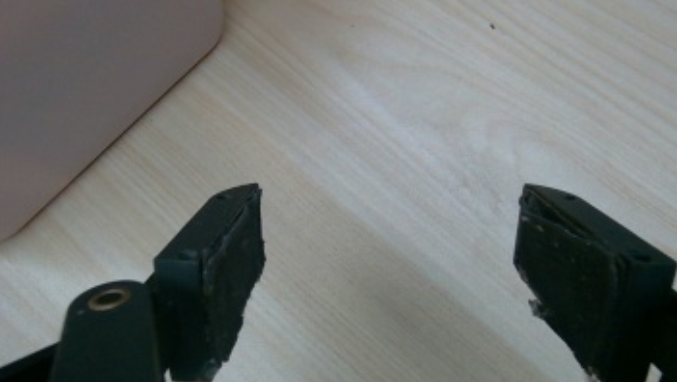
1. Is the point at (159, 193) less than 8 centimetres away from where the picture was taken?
No
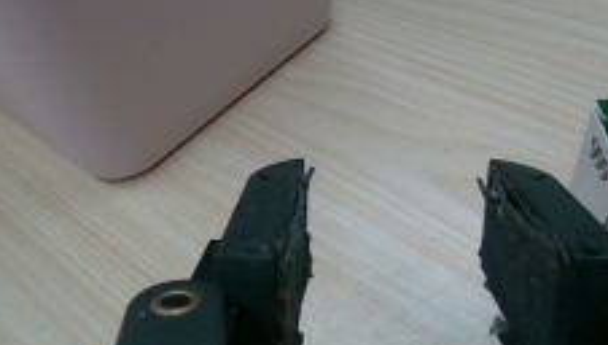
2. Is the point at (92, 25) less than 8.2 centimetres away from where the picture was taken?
No
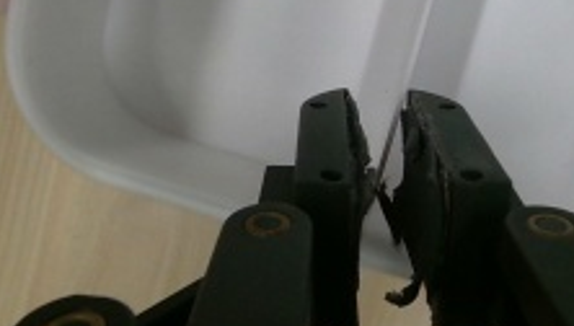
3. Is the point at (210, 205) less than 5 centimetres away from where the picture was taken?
No
